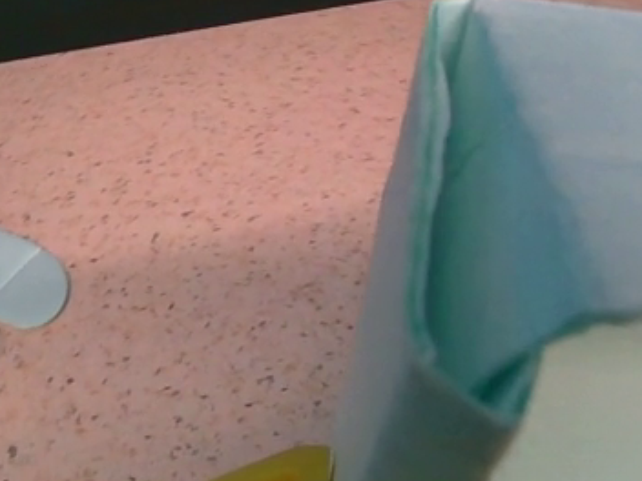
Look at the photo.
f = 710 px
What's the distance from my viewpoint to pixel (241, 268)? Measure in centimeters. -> 28.9 centimeters.
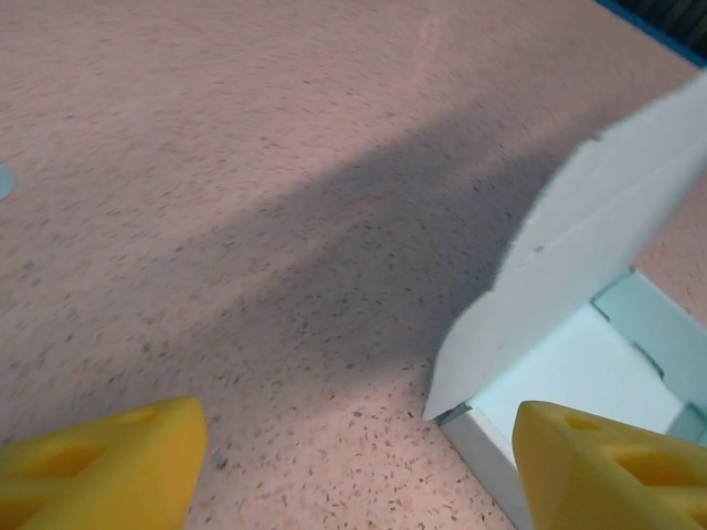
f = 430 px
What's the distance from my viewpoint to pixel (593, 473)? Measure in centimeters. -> 6.4 centimeters.
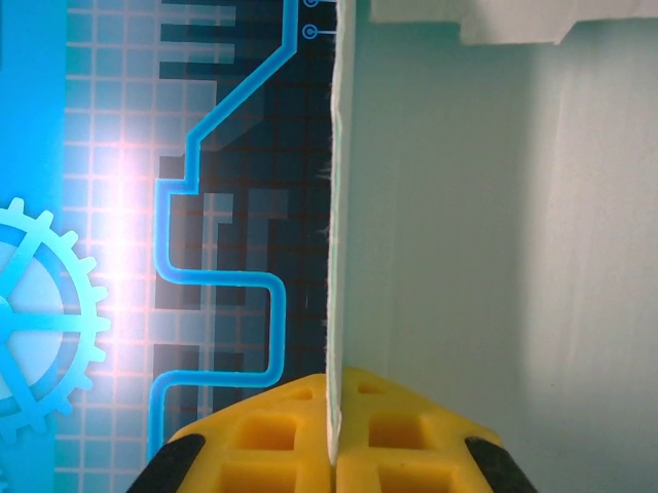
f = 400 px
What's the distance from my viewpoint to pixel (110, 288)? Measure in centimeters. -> 45.9 centimeters.
